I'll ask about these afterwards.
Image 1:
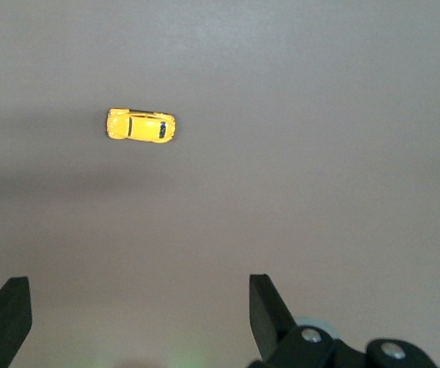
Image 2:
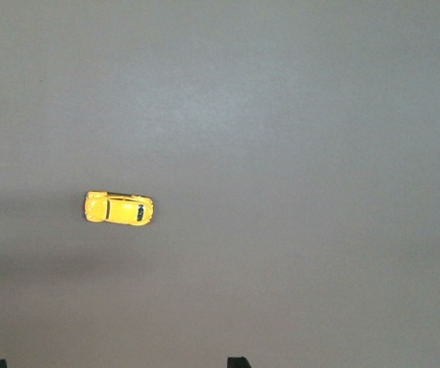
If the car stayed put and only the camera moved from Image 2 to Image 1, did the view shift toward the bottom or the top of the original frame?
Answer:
the bottom
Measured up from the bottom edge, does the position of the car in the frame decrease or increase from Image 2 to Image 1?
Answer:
increase
